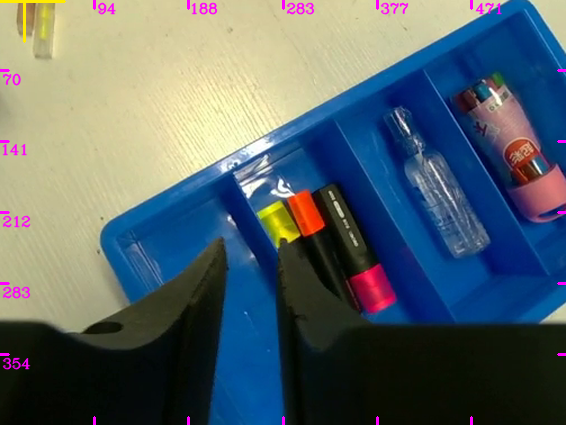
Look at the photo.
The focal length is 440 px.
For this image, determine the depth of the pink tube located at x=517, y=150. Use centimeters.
Around 35.4 centimetres.
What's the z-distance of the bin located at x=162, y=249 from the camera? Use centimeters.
Around 33.6 centimetres.
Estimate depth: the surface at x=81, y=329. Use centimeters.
Around 32.2 centimetres.
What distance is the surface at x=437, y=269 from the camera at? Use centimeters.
Around 37.3 centimetres.
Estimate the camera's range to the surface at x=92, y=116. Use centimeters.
Around 33.9 centimetres.
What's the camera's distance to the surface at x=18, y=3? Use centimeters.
Around 33.2 centimetres.
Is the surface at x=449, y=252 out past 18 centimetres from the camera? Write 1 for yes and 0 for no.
1
